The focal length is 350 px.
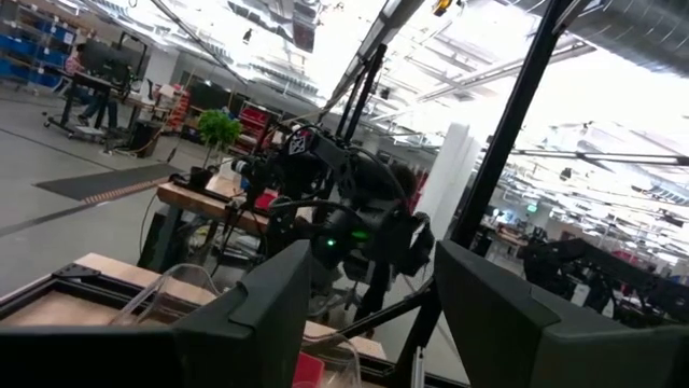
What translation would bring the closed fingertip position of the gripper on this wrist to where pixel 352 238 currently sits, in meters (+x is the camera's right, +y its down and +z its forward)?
(-0.002, 0.039, 0.377)

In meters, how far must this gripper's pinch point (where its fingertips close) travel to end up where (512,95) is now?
0.73

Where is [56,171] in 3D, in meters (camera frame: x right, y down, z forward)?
(-3.211, -0.276, 3.815)

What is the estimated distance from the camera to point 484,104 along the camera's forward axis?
5.19 meters

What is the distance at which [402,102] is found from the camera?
5618 mm

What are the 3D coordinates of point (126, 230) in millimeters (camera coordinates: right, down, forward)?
(-2017, 304, 3168)

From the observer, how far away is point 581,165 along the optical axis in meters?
5.01

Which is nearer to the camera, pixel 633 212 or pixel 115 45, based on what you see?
pixel 633 212

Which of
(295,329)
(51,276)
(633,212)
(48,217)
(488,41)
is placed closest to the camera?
(295,329)

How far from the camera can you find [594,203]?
4.95 metres

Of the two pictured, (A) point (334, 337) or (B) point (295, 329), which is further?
(A) point (334, 337)

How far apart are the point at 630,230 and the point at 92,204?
660.7 centimetres

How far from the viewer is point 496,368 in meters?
0.07

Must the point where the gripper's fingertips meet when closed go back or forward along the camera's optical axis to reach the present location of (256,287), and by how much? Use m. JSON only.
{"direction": "back", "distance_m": 0.036}

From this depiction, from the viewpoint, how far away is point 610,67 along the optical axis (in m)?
3.24

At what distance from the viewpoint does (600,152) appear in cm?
474.3

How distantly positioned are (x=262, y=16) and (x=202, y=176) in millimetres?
4298

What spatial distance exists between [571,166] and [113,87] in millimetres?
6996

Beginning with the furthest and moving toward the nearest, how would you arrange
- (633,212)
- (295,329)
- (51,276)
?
(633,212), (51,276), (295,329)

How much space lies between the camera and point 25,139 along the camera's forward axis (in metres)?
4.46

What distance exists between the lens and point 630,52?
8.265 ft

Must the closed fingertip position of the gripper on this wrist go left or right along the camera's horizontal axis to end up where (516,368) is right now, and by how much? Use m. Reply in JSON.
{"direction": "right", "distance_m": 0.022}

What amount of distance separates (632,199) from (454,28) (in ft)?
11.36

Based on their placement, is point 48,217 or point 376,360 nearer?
point 376,360

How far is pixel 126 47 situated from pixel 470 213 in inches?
251.04

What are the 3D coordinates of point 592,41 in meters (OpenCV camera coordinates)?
(1.823, -1.151, 2.559)

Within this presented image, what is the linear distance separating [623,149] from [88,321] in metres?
5.89
